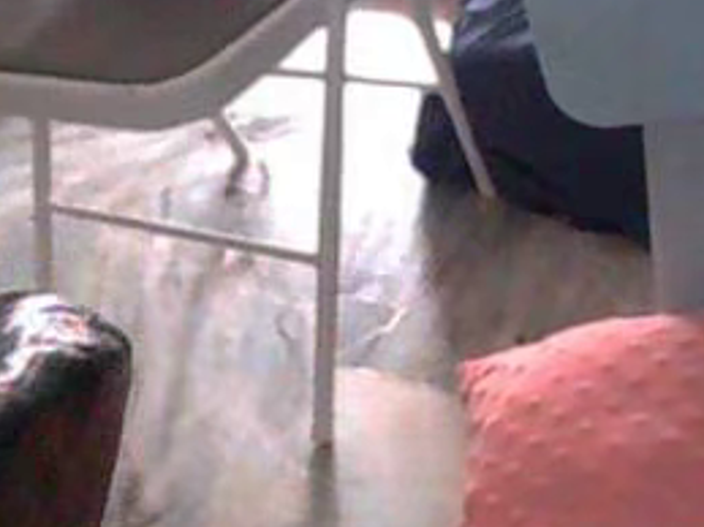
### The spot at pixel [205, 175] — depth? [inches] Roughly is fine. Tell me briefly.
60 inches.

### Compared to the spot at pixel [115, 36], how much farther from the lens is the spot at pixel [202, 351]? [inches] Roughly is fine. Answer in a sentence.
My estimate is 9 inches.

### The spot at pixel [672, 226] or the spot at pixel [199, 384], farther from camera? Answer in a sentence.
That's the spot at pixel [199, 384].

